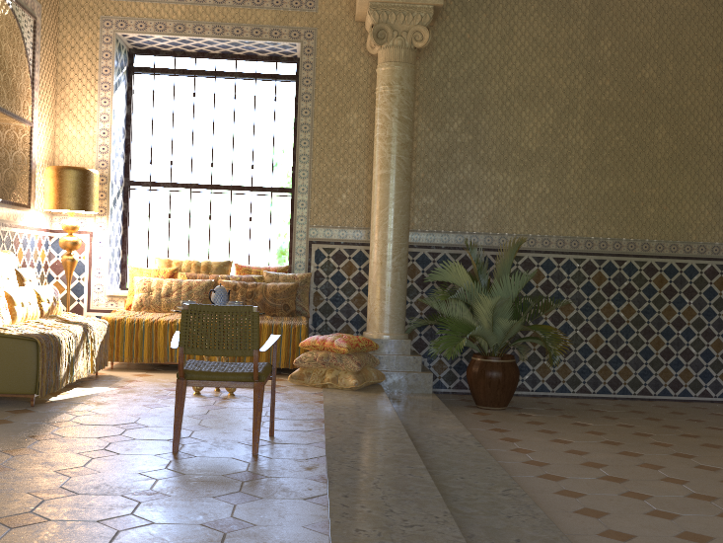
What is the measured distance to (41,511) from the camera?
5.26m

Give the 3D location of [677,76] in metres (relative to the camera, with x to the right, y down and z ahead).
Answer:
(4.99, -3.08, 13.83)

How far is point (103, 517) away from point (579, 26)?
1121 centimetres

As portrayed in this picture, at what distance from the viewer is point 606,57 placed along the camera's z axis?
45.2 ft

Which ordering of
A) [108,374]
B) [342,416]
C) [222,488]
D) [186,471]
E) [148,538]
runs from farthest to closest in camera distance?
1. [108,374]
2. [342,416]
3. [186,471]
4. [222,488]
5. [148,538]

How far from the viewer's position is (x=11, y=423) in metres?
8.00

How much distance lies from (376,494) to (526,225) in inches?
331

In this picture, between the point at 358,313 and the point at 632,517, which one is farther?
the point at 358,313

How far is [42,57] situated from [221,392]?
583 cm

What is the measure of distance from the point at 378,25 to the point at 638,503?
25.6ft

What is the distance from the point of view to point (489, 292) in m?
12.1

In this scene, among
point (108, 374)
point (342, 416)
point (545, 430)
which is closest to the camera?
point (342, 416)

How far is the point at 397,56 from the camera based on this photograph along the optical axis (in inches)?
499

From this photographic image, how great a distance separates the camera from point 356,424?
867 cm

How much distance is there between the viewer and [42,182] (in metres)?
12.8

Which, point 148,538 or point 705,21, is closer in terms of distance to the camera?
point 148,538

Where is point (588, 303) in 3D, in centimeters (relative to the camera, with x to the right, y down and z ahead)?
(359, 51, 1377)

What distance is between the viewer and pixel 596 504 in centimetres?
734

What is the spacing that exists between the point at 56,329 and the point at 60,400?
0.82 metres

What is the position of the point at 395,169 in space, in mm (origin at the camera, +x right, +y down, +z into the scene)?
(486, -1476, 12671)

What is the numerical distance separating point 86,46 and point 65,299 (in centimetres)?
385

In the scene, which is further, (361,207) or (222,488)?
(361,207)

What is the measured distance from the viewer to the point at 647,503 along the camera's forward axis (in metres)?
7.47
